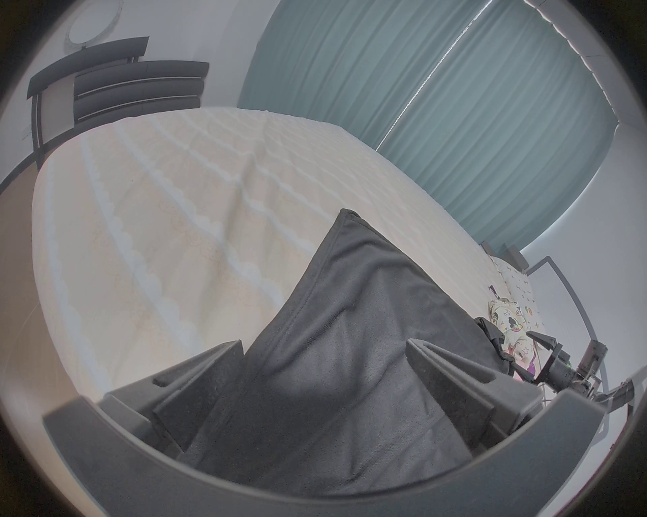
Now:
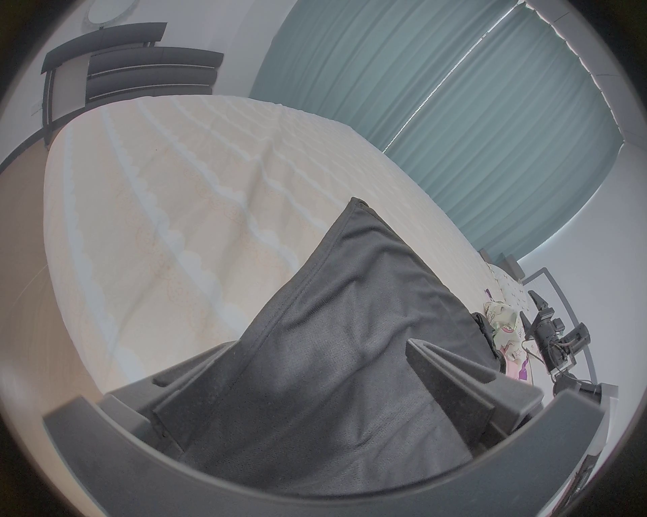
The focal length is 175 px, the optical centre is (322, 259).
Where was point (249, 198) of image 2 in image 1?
[227, 227]
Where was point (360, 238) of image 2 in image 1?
[352, 257]
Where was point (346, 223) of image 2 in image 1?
[335, 240]
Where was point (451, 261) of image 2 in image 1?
[452, 261]
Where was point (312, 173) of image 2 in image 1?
[299, 186]
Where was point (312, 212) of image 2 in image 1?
[298, 233]
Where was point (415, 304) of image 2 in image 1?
[414, 321]
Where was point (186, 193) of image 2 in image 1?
[162, 229]
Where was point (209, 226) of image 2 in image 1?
[185, 266]
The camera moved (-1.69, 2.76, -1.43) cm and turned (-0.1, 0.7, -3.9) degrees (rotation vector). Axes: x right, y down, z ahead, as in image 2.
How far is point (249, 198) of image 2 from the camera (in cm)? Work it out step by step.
Same point in image 1: (227, 227)
Lens distortion: too large to triangulate
Depth ≈ 18.1 cm
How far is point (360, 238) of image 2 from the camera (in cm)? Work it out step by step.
Same point in image 1: (352, 257)
Lens distortion: small
With the camera's turn undone = (352, 257) rotated by (0.1, -0.7, 3.9) degrees = (350, 259)
Parallax in y = 259 − 238 = 21 px
Pixels from centre = 259 − 259 = 0 px
Depth = (focal length × move down − pixels from centre × move ahead) / parallax = (175 × 2.76 − 0 × (-1.43)) / 21 = (483 − 0) / 21 = 483 / 21 = 23.0 cm
